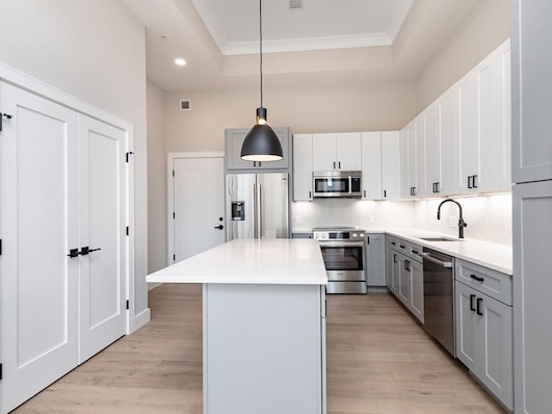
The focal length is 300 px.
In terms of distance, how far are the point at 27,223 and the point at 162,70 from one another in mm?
3160

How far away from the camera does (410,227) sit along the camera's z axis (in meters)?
4.75

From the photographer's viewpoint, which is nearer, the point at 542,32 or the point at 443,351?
the point at 542,32

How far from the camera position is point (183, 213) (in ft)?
17.3

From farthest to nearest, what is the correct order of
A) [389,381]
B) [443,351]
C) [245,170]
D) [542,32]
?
[245,170] → [443,351] → [389,381] → [542,32]

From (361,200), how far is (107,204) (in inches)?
142

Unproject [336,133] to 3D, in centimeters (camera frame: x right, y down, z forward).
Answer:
(94, -114, 457)

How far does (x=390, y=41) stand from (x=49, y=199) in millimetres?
4510

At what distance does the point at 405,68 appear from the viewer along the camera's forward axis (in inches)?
169

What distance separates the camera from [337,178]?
4.47 meters

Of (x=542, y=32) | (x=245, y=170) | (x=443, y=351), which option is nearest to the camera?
(x=542, y=32)

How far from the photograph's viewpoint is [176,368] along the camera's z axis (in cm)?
242

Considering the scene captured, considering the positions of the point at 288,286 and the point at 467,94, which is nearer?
the point at 288,286

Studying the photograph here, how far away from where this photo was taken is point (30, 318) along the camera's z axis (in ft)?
6.94

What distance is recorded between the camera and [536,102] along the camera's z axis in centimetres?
142

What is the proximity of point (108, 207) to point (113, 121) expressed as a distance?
2.73 feet

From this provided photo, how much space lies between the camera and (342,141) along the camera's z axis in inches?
179

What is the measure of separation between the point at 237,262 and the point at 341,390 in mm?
1159

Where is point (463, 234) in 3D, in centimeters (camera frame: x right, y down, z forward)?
(203, 30, 313)

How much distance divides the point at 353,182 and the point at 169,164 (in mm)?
3188

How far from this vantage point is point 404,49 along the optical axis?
12.4ft

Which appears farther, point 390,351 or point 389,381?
point 390,351

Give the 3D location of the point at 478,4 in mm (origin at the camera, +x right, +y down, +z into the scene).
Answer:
(2043, -2034, 2895)
